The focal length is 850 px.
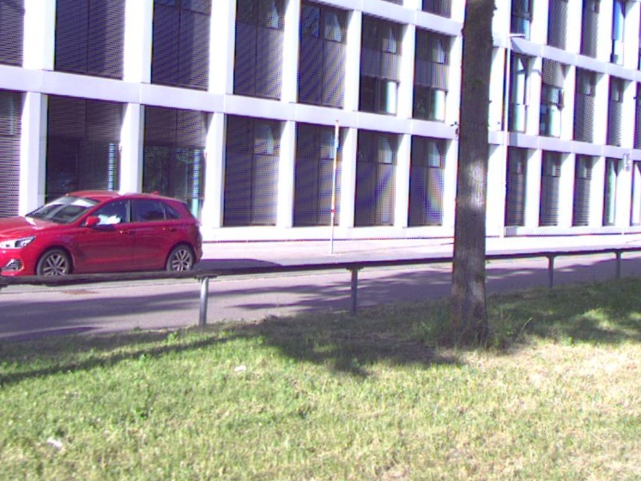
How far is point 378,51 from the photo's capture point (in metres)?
27.0

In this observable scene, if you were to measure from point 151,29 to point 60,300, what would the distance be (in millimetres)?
9707

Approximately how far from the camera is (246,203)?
23.1 meters

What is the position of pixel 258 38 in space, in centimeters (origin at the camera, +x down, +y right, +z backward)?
(-533, -171, -2311)

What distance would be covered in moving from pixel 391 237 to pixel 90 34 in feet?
39.8

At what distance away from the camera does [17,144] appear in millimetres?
17926

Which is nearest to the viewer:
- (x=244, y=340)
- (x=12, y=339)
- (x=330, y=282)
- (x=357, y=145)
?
(x=244, y=340)

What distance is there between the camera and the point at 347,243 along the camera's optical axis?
25.0 metres

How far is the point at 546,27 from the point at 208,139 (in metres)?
17.3

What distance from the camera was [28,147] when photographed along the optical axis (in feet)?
58.7

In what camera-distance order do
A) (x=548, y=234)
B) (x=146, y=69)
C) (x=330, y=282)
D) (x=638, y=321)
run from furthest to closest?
(x=548, y=234)
(x=146, y=69)
(x=330, y=282)
(x=638, y=321)

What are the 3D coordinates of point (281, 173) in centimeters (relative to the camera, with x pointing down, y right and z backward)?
(-182, -113, -2398)

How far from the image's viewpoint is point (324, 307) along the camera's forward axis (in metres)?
12.2

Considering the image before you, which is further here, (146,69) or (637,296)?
(146,69)

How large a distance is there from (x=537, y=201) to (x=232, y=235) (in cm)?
1608

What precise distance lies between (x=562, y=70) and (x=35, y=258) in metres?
27.1

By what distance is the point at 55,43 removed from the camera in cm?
1848

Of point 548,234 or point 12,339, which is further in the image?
point 548,234

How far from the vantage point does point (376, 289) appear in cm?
1492

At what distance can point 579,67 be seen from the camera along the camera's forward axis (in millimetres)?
35929

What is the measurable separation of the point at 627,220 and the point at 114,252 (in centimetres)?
3104

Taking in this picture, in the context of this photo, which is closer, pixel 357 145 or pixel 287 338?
pixel 287 338

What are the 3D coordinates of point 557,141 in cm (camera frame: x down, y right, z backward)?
(-377, 910, -3482)
